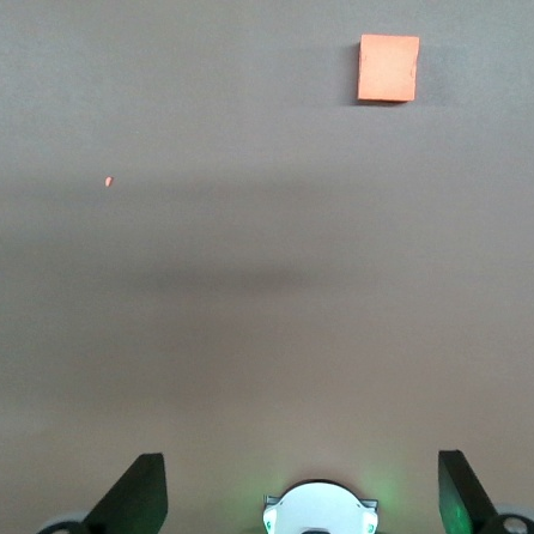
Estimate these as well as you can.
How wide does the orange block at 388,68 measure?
6.5 centimeters.

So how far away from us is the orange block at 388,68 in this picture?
50.9 centimeters.

